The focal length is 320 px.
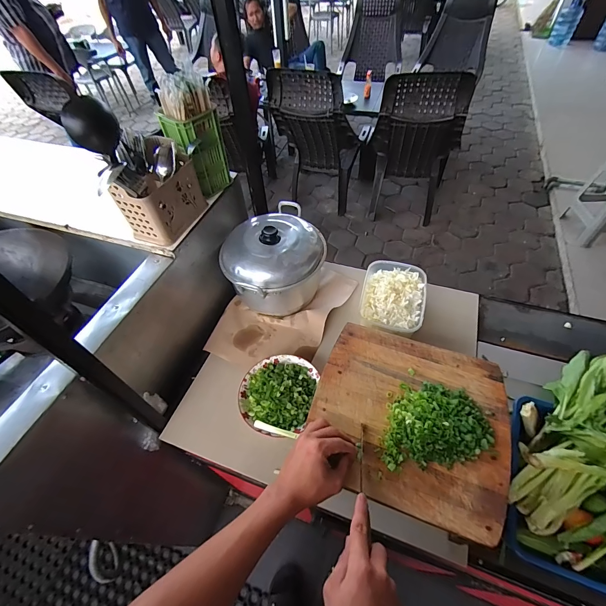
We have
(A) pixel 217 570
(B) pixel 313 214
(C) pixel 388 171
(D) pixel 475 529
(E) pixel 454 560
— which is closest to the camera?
(A) pixel 217 570

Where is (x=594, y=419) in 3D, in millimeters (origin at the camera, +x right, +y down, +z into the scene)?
(495, 198, 545)

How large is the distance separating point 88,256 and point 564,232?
284.6 cm

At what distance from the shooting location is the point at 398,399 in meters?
0.54

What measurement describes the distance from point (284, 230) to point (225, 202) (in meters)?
0.17

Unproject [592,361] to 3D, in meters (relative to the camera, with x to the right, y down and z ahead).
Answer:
(0.541, 0.109, 0.600)

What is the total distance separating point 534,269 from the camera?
2.10 meters

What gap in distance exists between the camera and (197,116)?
63.5cm

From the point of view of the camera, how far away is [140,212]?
1.979 ft

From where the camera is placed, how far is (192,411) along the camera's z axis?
2.316 feet

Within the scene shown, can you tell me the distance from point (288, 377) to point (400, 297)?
32.8cm

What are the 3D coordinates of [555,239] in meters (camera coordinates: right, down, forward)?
(1.783, -0.445, 2.262)

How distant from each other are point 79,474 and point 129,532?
24.0cm

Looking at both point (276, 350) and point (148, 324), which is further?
point (276, 350)

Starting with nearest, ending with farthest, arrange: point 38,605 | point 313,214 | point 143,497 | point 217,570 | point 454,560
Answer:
point 217,570, point 454,560, point 143,497, point 38,605, point 313,214

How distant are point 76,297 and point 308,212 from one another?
5.722 ft

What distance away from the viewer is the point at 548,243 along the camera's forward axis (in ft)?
7.41

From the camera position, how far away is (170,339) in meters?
0.73

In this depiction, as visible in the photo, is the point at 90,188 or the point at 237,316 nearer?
the point at 237,316

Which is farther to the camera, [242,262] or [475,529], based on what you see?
[242,262]

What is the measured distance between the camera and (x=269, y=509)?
40.6 centimetres

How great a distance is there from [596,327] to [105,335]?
3.460 ft

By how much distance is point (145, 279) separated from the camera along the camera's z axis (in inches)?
25.12
